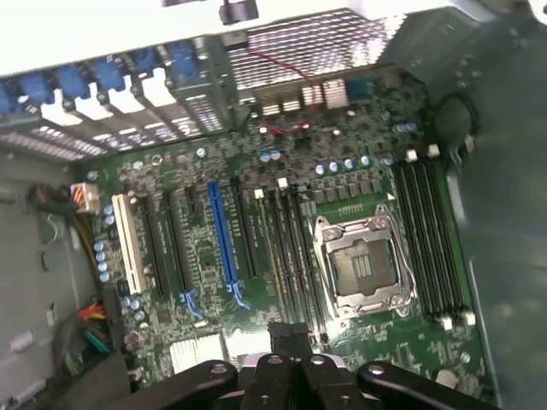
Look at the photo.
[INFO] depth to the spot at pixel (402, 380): 3.7 inches.
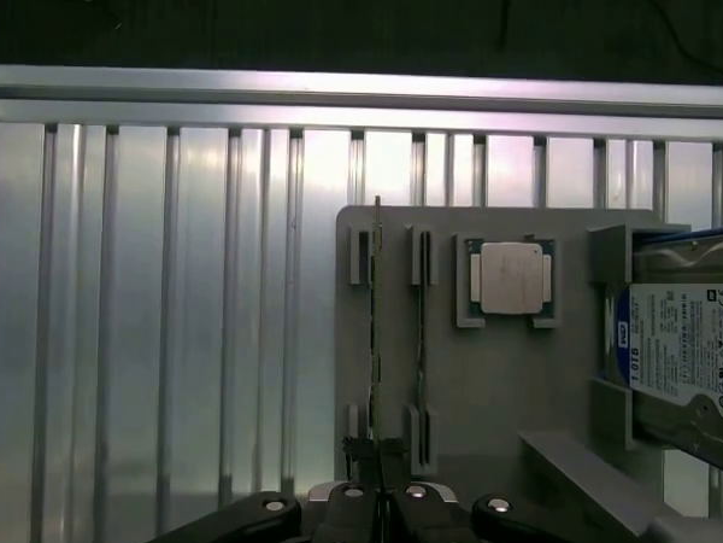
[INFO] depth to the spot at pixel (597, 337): 11.9 inches.
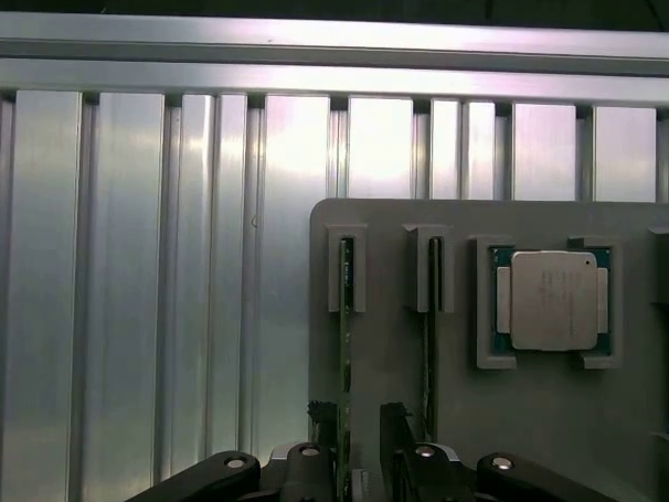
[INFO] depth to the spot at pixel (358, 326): 7.8 inches.
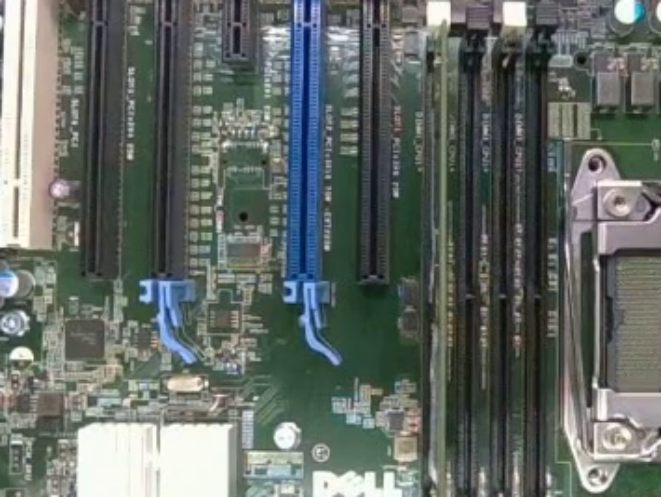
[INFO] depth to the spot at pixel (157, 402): 9.0 inches.
